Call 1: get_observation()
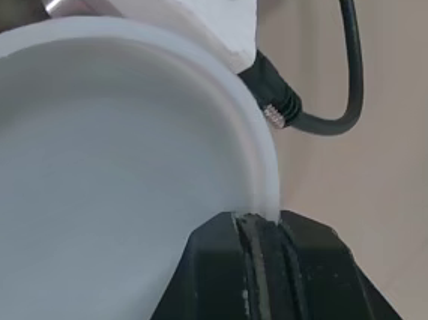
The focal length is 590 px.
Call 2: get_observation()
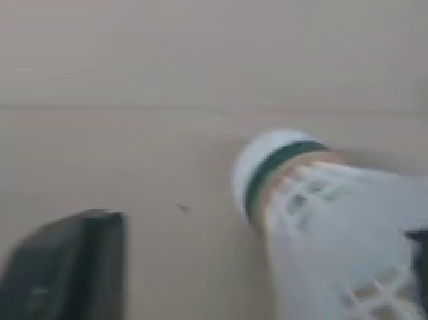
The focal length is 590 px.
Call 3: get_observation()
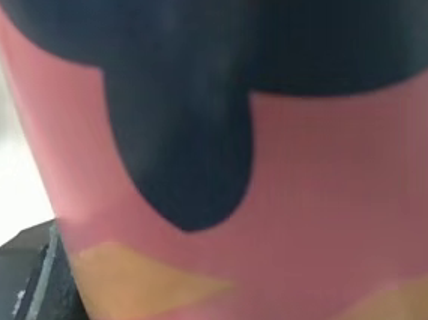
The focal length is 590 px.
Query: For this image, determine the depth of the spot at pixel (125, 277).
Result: Approx. 54 millimetres
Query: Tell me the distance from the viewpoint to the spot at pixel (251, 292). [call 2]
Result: Approx. 123 millimetres
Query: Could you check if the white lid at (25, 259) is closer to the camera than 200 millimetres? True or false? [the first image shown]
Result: True
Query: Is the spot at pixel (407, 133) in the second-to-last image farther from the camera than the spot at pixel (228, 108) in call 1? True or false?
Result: True
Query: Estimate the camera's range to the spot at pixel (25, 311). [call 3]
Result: Approx. 63 millimetres
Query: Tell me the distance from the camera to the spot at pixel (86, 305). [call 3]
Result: Approx. 63 millimetres
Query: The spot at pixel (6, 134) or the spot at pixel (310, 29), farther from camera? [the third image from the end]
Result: The spot at pixel (310, 29)
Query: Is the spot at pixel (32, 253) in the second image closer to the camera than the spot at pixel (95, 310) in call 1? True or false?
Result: True
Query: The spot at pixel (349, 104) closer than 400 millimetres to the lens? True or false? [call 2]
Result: True
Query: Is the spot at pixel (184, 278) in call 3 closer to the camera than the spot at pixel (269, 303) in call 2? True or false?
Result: True
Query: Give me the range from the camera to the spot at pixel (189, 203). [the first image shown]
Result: Approx. 102 millimetres
